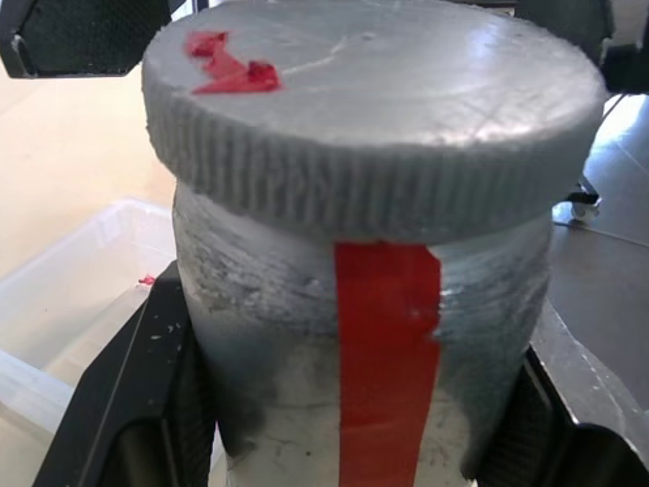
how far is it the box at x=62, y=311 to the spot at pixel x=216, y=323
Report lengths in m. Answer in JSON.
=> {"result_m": 0.217}
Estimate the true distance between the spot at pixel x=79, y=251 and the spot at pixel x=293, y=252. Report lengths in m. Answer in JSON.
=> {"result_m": 0.263}
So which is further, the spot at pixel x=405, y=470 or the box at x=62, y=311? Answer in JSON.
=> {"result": "box at x=62, y=311"}
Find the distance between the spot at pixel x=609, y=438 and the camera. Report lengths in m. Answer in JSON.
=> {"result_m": 0.058}
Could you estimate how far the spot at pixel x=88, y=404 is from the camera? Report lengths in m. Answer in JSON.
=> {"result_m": 0.059}
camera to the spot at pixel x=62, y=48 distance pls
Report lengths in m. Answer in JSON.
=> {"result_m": 0.069}
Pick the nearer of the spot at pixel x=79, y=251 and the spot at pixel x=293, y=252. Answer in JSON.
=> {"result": "spot at pixel x=293, y=252"}
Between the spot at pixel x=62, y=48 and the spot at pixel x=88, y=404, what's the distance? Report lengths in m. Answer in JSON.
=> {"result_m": 0.048}
